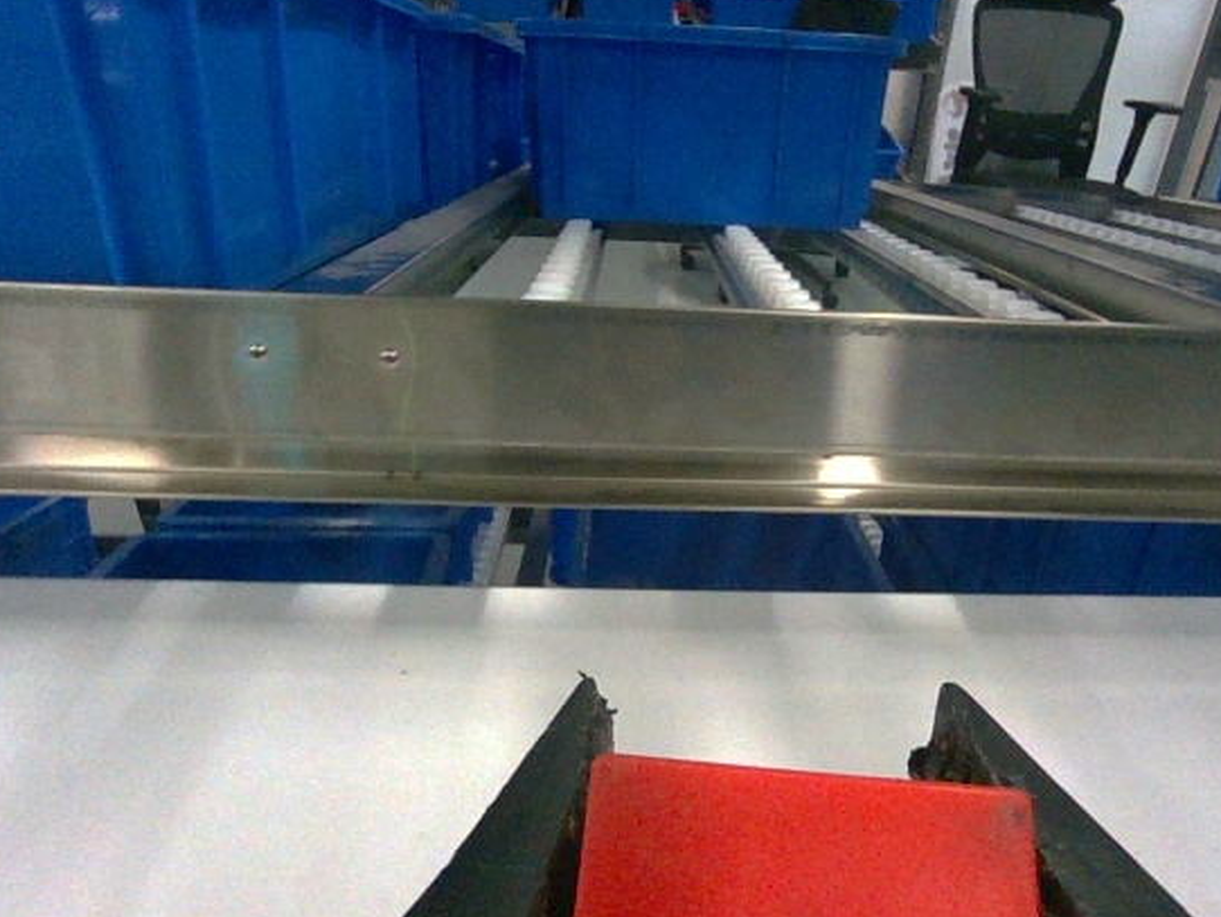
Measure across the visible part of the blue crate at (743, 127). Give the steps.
True span ≈ 33.0 cm
Edge pixels: (530, 117), (876, 134)
Apparent span = √((876 - 530)² + (134 - 117)²) = 346 px
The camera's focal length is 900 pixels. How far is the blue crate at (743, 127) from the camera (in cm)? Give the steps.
Depth = focal length × true span / apparent span = 900 × 33.0 / 346 = 85.8 cm
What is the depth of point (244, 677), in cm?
44.0
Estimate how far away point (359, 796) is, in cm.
38.8
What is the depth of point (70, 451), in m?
0.406
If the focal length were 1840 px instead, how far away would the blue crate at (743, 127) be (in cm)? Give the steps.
Depth = focal length × true span / apparent span = 1840 × 33.0 / 346 = 175.5 cm
